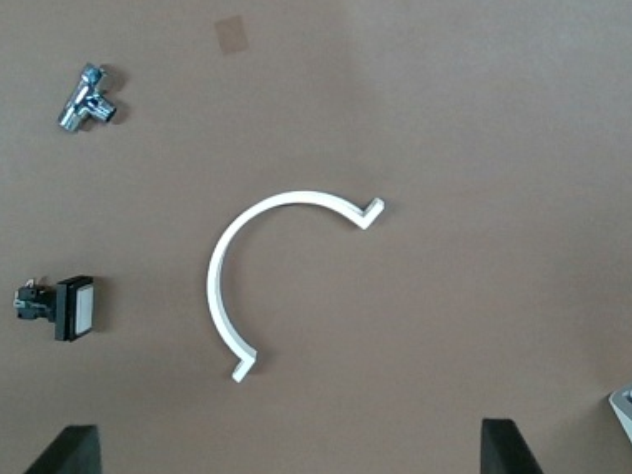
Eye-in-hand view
dist the little metal fitting @ (88, 98) to the spot at (49, 25): 0.074 m
the little metal fitting @ (88, 98) z-depth: 0.535 m
estimated depth of the white curved strip @ (218, 268): 0.563 m
camera depth of the spot at (606, 275): 0.572 m
the spot at (198, 82)–the small black switch @ (65, 305) distance: 0.216 m
the small black switch @ (65, 305) depth value: 0.543 m
true distance the white curved strip @ (218, 268) to the spot at (177, 423): 0.148 m
the spot at (198, 82) range from camera: 0.546 m
